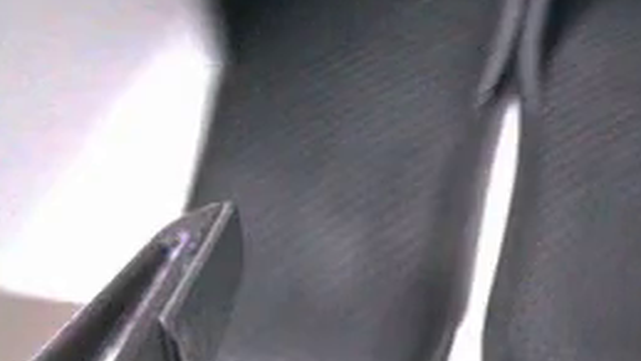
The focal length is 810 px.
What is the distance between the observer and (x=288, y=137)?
23.9 centimetres

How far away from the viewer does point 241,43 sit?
26.3 cm

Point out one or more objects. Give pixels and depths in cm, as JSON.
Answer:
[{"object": "slippers", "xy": [365, 149], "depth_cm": 23.3}]

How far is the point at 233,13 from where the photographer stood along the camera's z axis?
266mm

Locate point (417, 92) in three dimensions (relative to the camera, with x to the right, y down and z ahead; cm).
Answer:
(2.8, -2.5, 23.6)

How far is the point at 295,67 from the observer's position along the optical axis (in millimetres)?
250

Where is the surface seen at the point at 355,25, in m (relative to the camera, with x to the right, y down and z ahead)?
(0.011, -0.046, 0.251)

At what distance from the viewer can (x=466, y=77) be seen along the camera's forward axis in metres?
0.234

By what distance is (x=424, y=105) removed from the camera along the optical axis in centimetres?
23.4

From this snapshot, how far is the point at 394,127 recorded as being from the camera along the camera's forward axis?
0.234 metres

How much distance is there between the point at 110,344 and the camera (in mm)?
94
